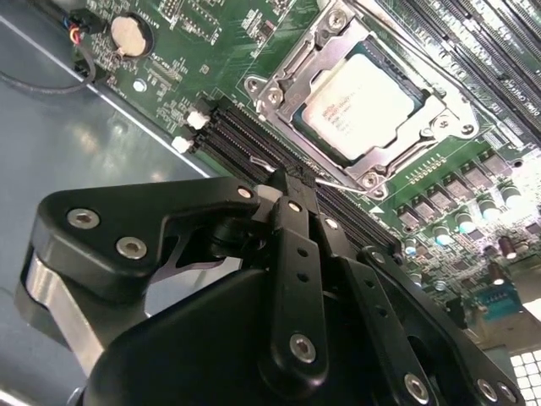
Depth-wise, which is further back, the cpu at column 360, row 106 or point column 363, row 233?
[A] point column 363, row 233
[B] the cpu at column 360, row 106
A
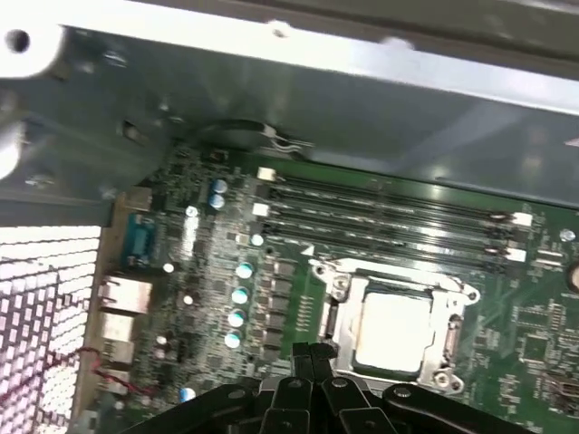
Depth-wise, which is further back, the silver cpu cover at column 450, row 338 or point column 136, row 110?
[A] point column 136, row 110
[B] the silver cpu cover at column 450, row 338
B
